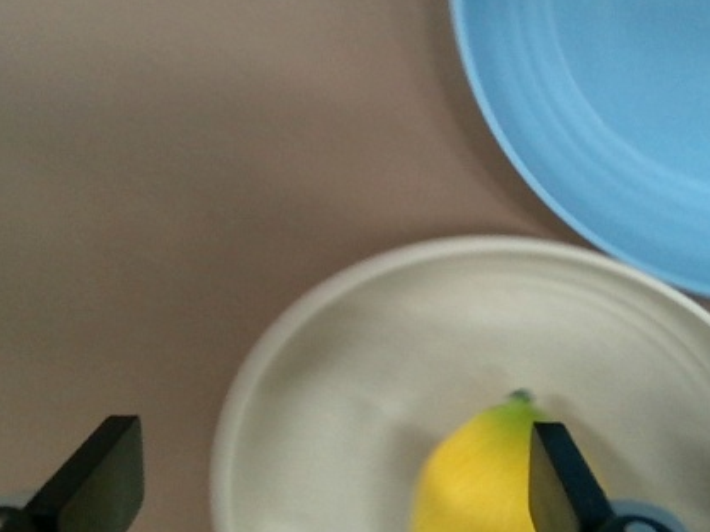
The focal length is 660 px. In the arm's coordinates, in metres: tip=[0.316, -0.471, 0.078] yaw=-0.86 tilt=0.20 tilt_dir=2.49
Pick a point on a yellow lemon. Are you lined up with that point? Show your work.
Yellow lemon: pixel (473, 512)
Going straight down, the gripper lands at: (386, 360)
Gap right in the image ≈ 0.032 m
Gap up in the image ≈ -0.029 m
Image right, in the arm's axes = (cos(yaw), sin(yaw)) = (cos(-0.86), sin(-0.86)) = (0.652, -0.758)
Image up, in the arm's axes = (-sin(yaw), cos(yaw)) = (0.758, 0.652)
Move = gap right × image right + gap up × image up = 0.032 × (0.652, -0.758) + (-0.029) × (0.758, 0.652) = (-0.001, -0.043) m
Goal = tip + move = (0.316, -0.471) + (-0.001, -0.043) = (0.315, -0.514) m
Distance to move = √((-0.001)² + (-0.043)²) = 0.043 m
Lined up (within 0.02 m)? 0.043 ≥ 0.02, so no
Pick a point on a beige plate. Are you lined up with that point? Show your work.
Beige plate: pixel (323, 369)
Going straight down, the gripper lands at: (386, 360)
Gap right in the image ≈ -0.022 m
Gap up in the image ≈ -0.005 m
Image right, in the arm's axes = (cos(yaw), sin(yaw)) = (cos(-0.86), sin(-0.86)) = (0.652, -0.758)
Image up, in the arm's axes = (-sin(yaw), cos(yaw)) = (0.758, 0.652)
Move = gap right × image right + gap up × image up = -0.022 × (0.652, -0.758) + (-0.005) × (0.758, 0.652) = (-0.018, 0.013) m
Goal = tip + move = (0.316, -0.471) + (-0.018, 0.013) = (0.298, -0.458) m
Distance to move = √((-0.018)² + 0.013²) = 0.022 m
Lined up (within 0.02 m)? 0.022 ≥ 0.02, so no
